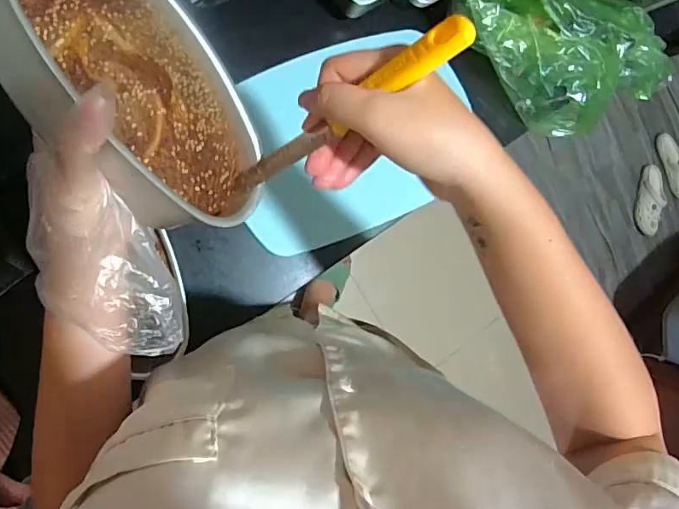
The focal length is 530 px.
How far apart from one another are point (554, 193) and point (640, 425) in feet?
4.79

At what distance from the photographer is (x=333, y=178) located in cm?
31.8

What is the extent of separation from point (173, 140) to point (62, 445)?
212 mm

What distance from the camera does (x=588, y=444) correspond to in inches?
12.50

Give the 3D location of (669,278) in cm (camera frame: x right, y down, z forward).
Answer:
(122.6, 3.0, 166.1)

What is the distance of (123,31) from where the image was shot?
0.835 ft

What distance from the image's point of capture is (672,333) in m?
1.26

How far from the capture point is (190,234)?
512 mm

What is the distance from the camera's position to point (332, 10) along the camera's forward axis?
530 millimetres

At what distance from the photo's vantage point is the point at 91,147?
0.728 ft

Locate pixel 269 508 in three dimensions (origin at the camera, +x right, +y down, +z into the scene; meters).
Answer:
(-0.026, 0.105, 0.199)

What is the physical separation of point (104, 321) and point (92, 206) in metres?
0.07

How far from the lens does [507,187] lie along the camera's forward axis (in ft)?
0.89

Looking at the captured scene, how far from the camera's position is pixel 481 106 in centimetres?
59.8

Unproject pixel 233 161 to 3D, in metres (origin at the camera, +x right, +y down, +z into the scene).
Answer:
(-0.065, -0.059, 0.325)
